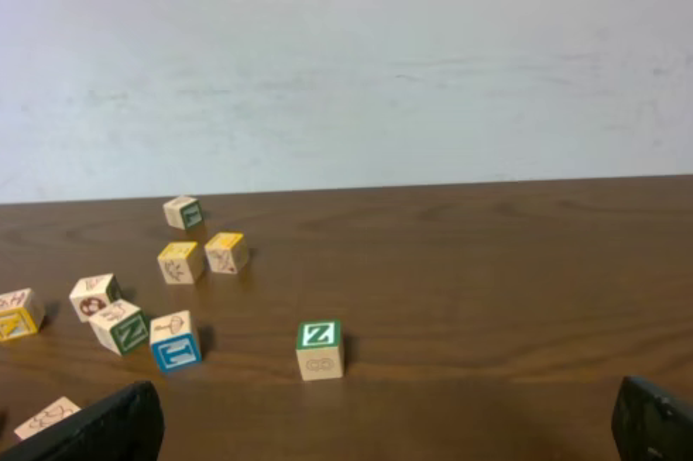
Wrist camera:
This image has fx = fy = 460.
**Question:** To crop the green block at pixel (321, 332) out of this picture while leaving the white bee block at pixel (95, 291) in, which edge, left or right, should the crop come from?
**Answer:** right

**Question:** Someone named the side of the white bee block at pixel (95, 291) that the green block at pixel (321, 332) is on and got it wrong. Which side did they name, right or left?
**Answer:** left

